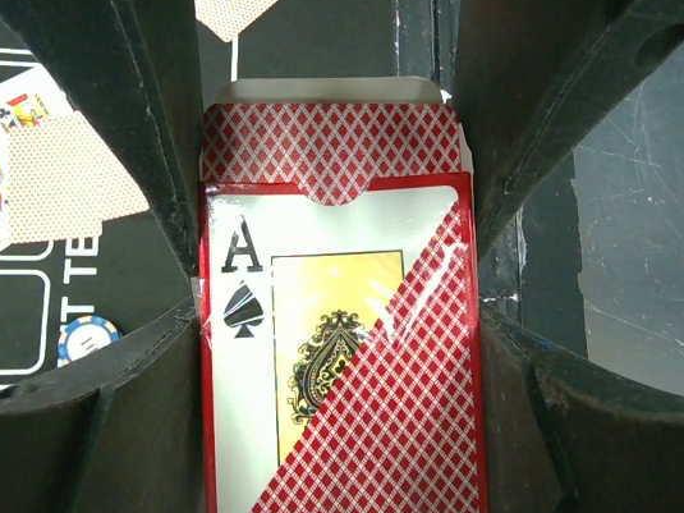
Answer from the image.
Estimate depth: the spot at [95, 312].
35.8 cm
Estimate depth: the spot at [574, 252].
41.7 cm
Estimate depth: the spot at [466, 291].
11.6 cm
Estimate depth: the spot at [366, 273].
11.7 cm
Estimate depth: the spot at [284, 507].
9.3 cm
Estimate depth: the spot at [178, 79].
9.3 cm
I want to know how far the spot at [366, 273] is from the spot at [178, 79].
5.7 cm
